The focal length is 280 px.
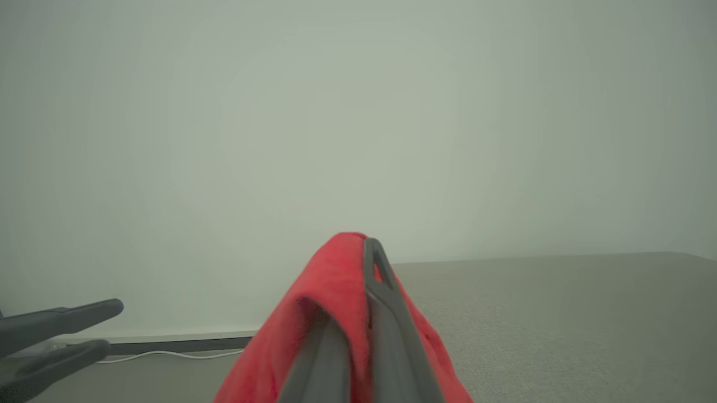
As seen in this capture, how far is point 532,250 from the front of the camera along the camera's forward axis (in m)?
0.773

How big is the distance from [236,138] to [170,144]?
0.156 meters

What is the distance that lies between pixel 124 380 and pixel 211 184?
0.626 metres

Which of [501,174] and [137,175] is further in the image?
[501,174]

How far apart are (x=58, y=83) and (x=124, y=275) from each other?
492 mm

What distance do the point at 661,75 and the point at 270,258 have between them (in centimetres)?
116.7

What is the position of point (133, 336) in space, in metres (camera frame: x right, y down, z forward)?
(-0.684, 0.348, 0.822)

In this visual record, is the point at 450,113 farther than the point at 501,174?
No

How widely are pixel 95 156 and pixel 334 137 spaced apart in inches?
22.71

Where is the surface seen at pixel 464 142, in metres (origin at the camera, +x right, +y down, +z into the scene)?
(0.277, -0.211, 0.727)

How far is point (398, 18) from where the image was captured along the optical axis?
60.8 cm

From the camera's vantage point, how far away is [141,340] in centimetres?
82.3

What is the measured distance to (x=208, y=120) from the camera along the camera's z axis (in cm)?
65.0

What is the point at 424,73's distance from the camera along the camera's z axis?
654mm

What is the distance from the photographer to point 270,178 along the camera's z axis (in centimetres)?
71.2

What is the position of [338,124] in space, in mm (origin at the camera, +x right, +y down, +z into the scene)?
(-49, -242, 683)

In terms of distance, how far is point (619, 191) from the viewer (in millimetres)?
808

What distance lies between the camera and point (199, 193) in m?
0.705

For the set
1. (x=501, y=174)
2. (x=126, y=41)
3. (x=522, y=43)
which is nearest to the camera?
(x=126, y=41)

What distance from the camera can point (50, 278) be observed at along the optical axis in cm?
72.9

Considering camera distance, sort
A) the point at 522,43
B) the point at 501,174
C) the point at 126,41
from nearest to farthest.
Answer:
the point at 126,41 < the point at 522,43 < the point at 501,174

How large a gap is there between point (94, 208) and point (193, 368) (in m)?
0.522

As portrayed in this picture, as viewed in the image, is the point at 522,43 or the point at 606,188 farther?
the point at 606,188
